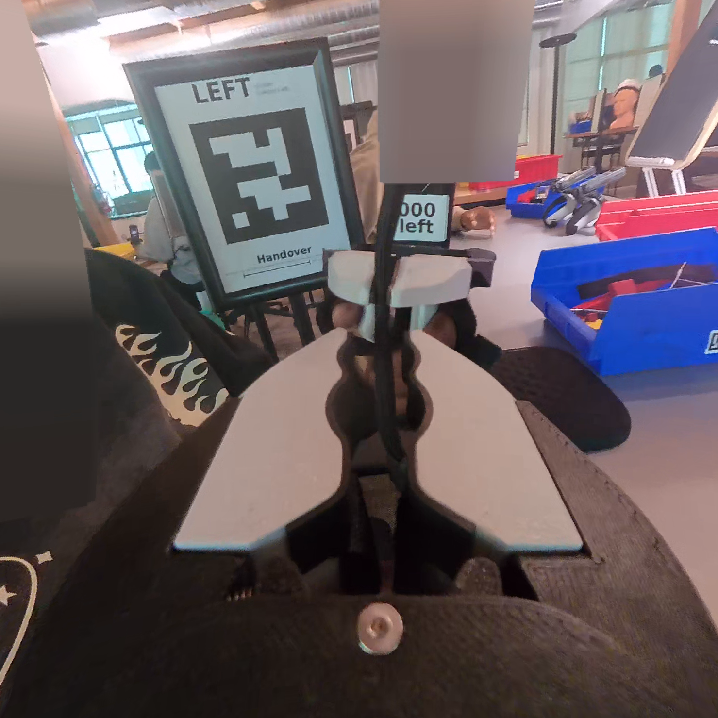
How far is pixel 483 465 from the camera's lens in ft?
0.25

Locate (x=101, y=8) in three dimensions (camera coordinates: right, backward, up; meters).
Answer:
(-2.441, -3.906, 3.351)

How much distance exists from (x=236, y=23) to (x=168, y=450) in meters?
6.36

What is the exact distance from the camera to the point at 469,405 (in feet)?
0.30

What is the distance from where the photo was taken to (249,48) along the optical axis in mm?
497

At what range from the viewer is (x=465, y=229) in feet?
4.26

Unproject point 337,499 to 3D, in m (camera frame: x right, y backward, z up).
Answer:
(-0.004, -0.071, -0.026)

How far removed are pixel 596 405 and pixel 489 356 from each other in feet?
0.63

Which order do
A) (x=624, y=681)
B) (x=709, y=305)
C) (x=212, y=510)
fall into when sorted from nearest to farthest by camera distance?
(x=624, y=681), (x=212, y=510), (x=709, y=305)

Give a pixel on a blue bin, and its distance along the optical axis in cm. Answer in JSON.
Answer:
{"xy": [700, 311], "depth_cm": 38.3}

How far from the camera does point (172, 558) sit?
63 mm

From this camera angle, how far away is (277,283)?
0.61 m

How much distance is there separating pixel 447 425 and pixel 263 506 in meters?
0.04

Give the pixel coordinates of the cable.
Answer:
(385,377)

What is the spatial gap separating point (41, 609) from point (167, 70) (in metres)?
0.56

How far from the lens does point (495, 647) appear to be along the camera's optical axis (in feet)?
0.15

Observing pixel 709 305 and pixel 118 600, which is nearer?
pixel 118 600

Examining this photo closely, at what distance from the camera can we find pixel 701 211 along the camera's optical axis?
0.70 m
